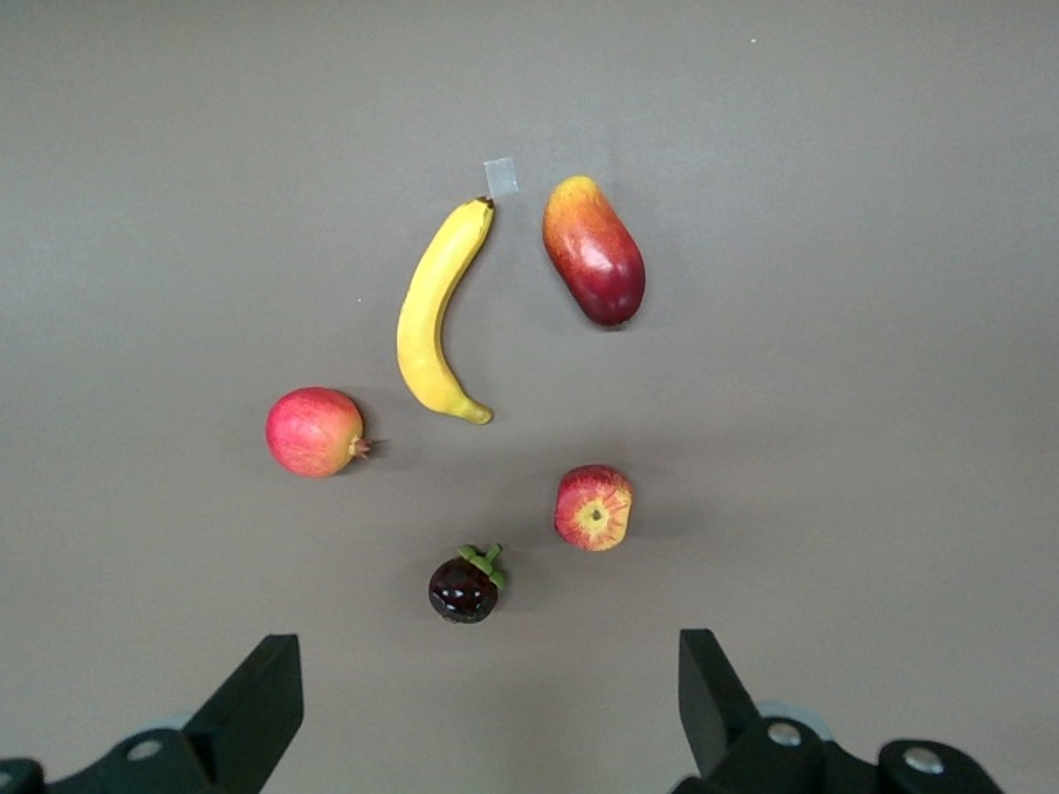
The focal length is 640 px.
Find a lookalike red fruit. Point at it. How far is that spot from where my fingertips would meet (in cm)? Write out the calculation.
Where the fingertips would meet: pixel (494, 646), depth ≈ 16.4 cm
Lookalike red fruit: pixel (316, 430), depth ≈ 52.1 cm
Ahead = object depth - fingertip depth = 52.1 - 16.4 = 35.7 cm
Right of the fingertips ≈ -16.7 cm
Down from the fingertips ≈ -4.1 cm
Distance = sqrt(ahead^2 + right^2 + down^2) = sqrt(35.7^2 + (-16.7)^2 + (-4.1)^2) = 39.6 cm
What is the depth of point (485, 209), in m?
0.515
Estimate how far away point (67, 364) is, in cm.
59.4
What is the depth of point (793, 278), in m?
0.535
